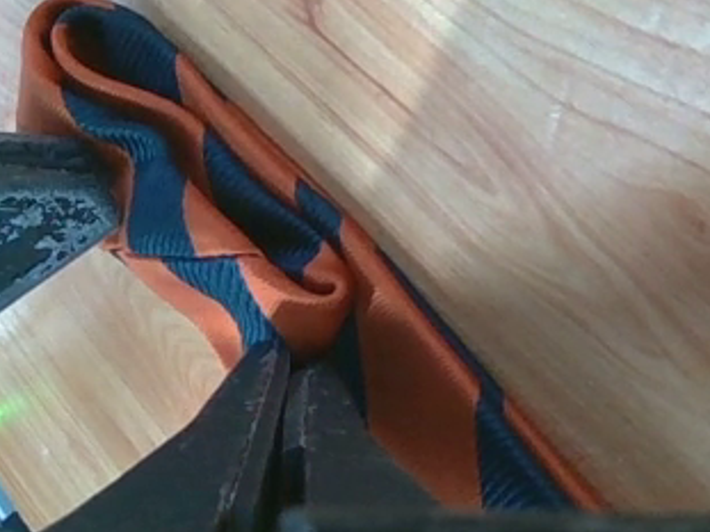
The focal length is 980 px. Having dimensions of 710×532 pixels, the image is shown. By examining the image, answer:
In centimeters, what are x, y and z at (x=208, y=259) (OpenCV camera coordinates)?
(-2.2, -0.1, 14.6)

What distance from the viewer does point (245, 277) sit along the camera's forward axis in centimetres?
14.2

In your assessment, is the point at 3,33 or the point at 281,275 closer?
the point at 281,275

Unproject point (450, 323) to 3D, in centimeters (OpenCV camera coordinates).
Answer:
(1.3, 0.8, 13.9)

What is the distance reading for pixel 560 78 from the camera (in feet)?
0.361

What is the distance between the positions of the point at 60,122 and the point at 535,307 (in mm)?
82

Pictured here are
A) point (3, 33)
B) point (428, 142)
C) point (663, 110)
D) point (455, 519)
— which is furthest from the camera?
point (3, 33)

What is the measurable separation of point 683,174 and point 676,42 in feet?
0.046

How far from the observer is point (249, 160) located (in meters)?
0.150

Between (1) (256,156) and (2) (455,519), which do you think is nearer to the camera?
(2) (455,519)

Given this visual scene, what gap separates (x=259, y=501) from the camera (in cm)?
9.2

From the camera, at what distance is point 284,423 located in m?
0.114

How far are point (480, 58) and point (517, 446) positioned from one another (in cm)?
5.1

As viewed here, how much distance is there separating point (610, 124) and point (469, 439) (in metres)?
0.049

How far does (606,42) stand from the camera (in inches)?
4.10

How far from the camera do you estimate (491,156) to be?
0.400 ft

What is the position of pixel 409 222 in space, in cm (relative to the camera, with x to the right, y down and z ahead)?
(0.8, -0.6, 13.7)

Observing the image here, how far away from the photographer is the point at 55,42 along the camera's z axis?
0.156m

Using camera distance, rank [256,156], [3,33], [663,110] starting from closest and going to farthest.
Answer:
[663,110] < [256,156] < [3,33]

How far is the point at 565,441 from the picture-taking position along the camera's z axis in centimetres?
13.2

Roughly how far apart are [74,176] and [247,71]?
3.2cm

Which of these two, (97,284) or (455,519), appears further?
(97,284)

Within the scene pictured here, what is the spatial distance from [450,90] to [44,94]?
71 millimetres
